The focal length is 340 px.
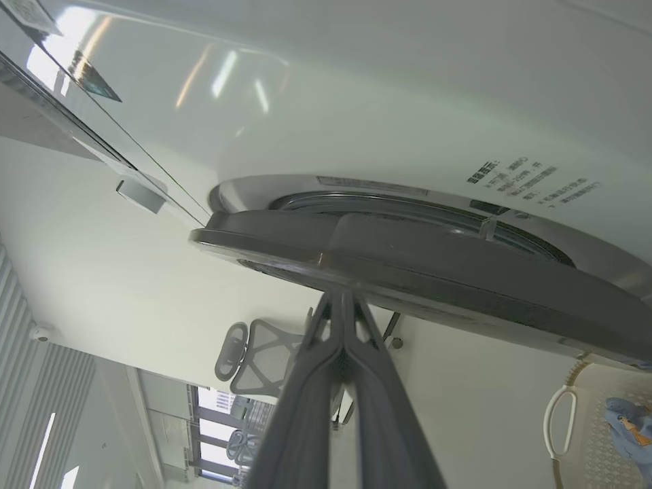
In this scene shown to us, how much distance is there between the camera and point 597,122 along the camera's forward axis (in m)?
0.13

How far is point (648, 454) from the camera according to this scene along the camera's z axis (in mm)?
389

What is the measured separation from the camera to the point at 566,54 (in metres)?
0.13

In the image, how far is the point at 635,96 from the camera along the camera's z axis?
13.0cm

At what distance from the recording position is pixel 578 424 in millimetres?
488

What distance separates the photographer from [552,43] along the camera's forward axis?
0.13 m

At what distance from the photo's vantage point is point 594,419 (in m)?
0.48

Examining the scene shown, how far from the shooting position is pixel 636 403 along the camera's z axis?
454 mm

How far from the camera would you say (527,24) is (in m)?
0.13
